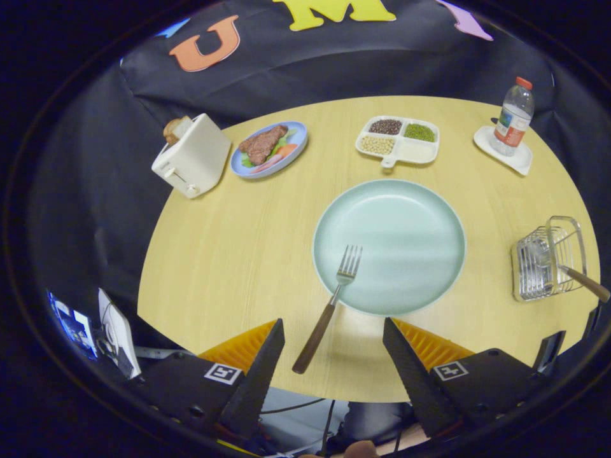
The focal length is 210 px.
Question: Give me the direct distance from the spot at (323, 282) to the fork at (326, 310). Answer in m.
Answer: 0.046

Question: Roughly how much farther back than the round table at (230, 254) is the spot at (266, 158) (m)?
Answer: 0.084

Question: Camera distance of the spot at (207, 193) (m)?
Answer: 0.484

